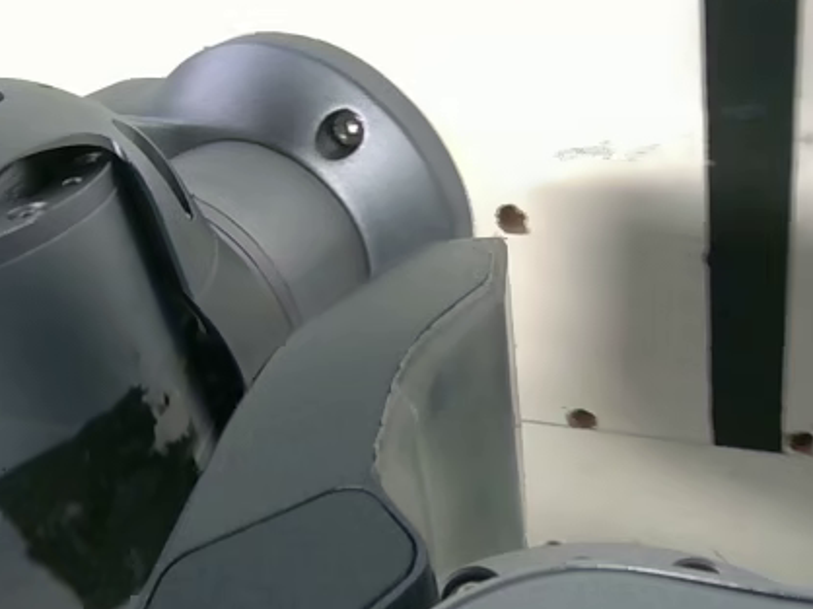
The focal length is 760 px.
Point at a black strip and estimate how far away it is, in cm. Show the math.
Location: (747, 162)
Edges: (706, 155), (792, 157)
Size in the image = √((792 - 706)² + (157 - 155)²) = 86 px
Real size ≈ 1.9 cm
Distance = focal length · real size / size in the image = 760 · 1.9 / 86 = 16.8 cm
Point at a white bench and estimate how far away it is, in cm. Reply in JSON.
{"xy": [611, 65], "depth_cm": 17.6}
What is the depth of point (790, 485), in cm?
22.6
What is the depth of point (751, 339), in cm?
20.3
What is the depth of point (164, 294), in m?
0.143
